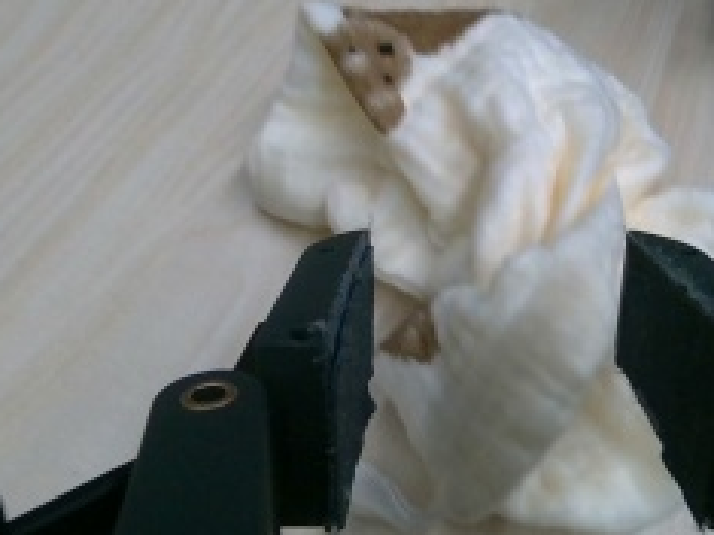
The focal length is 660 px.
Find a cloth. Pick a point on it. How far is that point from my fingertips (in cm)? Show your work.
Where the fingertips would meet: pixel (497, 287), depth ≈ 11.4 cm
Cloth: pixel (511, 256), depth ≈ 13.9 cm
Forward = object depth - fingertip depth = 13.9 - 11.4 = 2.5 cm
Right of the fingertips ≈ 0.5 cm
Down from the fingertips ≈ -0.5 cm
Straight-line distance = √(forward² + right² + down²) = √(2.5² + 0.5² + (-0.5)²) = 2.6 cm
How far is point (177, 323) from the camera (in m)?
0.177
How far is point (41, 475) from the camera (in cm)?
15.3
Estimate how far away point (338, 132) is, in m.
0.189
